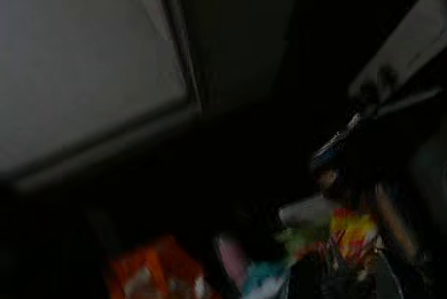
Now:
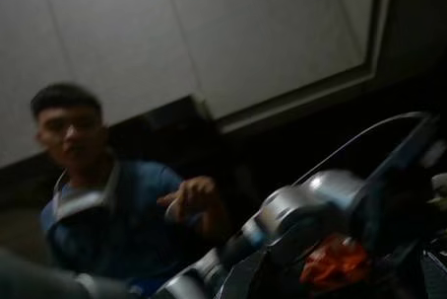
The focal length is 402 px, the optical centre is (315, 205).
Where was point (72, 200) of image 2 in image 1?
out of view
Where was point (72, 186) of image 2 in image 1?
out of view
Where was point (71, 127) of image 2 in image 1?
out of view
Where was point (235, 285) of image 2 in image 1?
on the gripper
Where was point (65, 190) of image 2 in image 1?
out of view
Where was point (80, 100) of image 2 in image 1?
out of view
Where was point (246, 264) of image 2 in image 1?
on the gripper
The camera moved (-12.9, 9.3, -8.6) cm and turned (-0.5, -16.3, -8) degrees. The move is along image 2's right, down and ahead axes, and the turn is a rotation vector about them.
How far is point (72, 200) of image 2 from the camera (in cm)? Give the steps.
In image 1: out of view, so can't triangulate
Estimated depth ≈ 103.6 cm
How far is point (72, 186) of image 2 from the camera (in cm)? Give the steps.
In image 1: out of view, so can't triangulate
Estimated depth ≈ 105.3 cm
